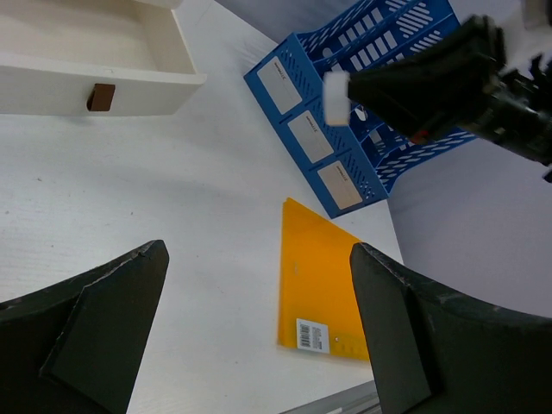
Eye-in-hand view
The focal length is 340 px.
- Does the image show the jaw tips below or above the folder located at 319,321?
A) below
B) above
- B
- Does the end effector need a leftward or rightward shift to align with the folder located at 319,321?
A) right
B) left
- A
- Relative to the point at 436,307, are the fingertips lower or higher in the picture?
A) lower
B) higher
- B
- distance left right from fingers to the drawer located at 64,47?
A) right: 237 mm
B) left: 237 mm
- B
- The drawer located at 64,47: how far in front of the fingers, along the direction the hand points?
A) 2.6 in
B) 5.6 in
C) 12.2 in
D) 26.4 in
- C
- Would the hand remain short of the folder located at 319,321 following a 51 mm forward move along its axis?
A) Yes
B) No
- A
